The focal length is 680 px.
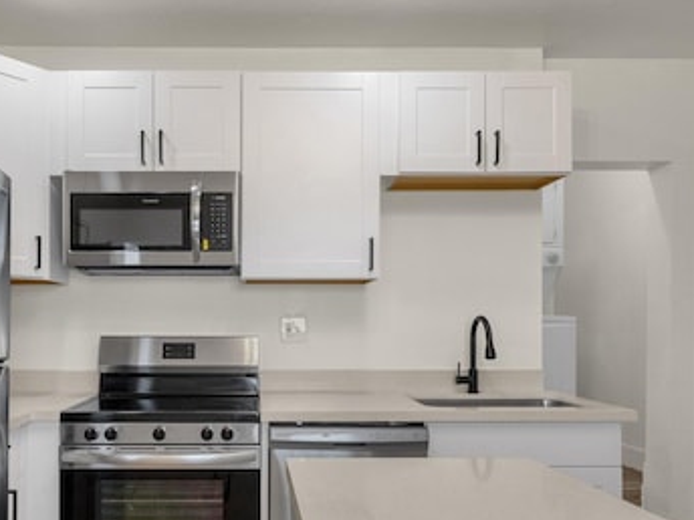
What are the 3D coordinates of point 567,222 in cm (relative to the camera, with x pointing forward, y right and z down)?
(611, 184, -29)

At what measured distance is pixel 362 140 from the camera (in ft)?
9.45

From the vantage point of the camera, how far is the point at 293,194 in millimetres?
2834

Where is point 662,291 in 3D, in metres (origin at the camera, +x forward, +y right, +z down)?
(3.67, 1.58, 0.17)

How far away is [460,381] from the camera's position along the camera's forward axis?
10.3ft

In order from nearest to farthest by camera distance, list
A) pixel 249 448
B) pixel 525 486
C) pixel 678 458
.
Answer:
1. pixel 525 486
2. pixel 249 448
3. pixel 678 458

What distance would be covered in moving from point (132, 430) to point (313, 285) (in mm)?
1121

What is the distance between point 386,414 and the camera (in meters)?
2.53

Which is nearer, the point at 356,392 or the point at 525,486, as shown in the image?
the point at 525,486

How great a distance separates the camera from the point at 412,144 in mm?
2902

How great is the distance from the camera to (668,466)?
3.57 m

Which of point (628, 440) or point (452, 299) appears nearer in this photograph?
point (452, 299)

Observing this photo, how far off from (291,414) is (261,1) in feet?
5.33

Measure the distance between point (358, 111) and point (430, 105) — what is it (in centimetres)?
30

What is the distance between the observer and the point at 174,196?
2728mm

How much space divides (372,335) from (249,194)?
0.88 metres

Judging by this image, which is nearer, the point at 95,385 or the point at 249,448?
the point at 249,448

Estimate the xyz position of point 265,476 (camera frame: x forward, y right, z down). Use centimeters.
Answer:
(242, -30, 80)

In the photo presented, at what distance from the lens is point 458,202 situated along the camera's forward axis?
129 inches

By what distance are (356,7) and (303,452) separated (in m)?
1.77

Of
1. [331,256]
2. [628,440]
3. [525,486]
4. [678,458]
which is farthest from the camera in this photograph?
[628,440]

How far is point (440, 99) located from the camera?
2.93m

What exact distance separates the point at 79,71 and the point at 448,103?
154 cm
